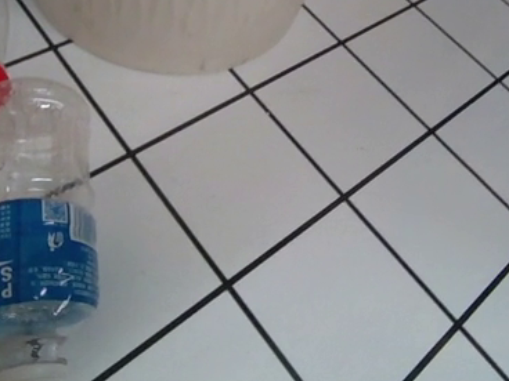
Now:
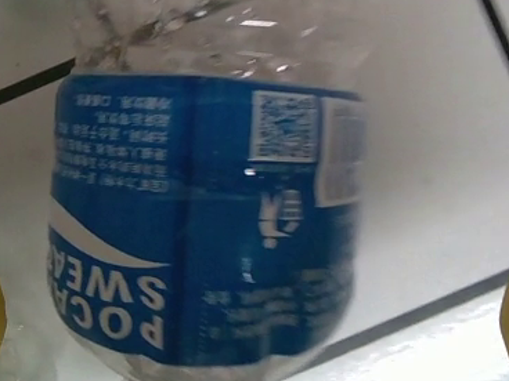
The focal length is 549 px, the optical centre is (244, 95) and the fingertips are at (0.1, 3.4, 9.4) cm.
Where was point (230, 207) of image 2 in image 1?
[35, 237]
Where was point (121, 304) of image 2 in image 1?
out of view
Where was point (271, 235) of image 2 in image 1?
[52, 246]
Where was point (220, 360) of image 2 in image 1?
[36, 295]
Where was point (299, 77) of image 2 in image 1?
[59, 197]
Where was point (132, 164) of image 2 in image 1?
out of view
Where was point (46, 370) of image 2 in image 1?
out of view
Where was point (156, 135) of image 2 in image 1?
[6, 217]
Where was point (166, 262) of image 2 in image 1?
[12, 259]
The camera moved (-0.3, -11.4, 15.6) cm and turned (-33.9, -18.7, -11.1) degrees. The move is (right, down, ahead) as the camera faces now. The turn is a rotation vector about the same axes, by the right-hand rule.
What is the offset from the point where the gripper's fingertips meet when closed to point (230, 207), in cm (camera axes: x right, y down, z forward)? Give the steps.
Match in image 1: (35, 237)
Lens distortion: small
Corrected for the turn = (35, 237) rotated by (33.9, 18.7, 11.1) degrees = (233, -123)
Shift in y = -123 − 207 = -330 px
Pixels from centre = -123 − 95 = -218 px
Depth = (focal length × move down − pixels from centre × move ahead) ÷ shift = (549 × (-11.4) − (-218) × 15.6) ÷ (-330) = (-6258.6 − (-3400.8)) ÷ (-330) = -2857.8 ÷ (-330) = 8.7 cm
Right of the camera = (x − centre x) × depth ÷ focal length = (230 − 244) × 8.7 ÷ 549 = -0.2 cm
Down from the camera = (y − centre y) × depth ÷ focal length = (207 − 95) × 8.7 ÷ 549 = 1.8 cm
Offset = (right, down, depth) − fingertips = (-0.2, 1.8, 8.7) − (0.1, 3.4, 9.4) = (-0.3, -1.6, -0.7) cm
If I closed now, would that point be between the fingertips? maybe
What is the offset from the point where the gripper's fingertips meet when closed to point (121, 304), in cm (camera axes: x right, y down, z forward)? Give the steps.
Match in image 1: out of view, so can't triangulate
Estimated depth ≈ 8.9 cm
Right of the camera = (x − centre x) × depth ÷ focal length = (121 − 244) × 8.9 ÷ 549 = -2.0 cm
Down from the camera = (y − centre y) × depth ÷ focal length = (304 − 95) × 8.9 ÷ 549 = 3.4 cm
Offset = (right, down, depth) − fingertips = (-2.0, 3.4, 8.9) − (0.1, 3.4, 9.4) = (-2.1, 0.0, -0.5) cm
If I closed now, would that point be between the fingertips? maybe
